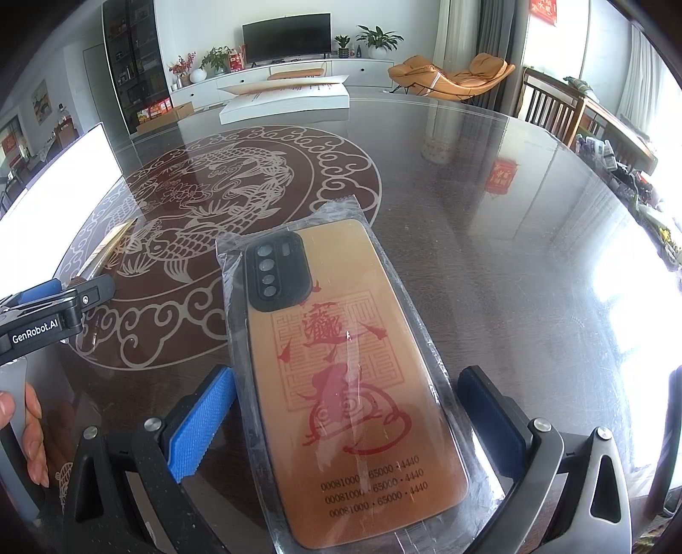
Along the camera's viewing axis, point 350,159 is 250 mm out.
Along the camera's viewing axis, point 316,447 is 83 mm out.
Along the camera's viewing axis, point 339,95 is 352 mm out.
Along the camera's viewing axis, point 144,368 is 125 mm out.
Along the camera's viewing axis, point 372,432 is 86 mm out.
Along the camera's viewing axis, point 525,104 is 1380 mm out.
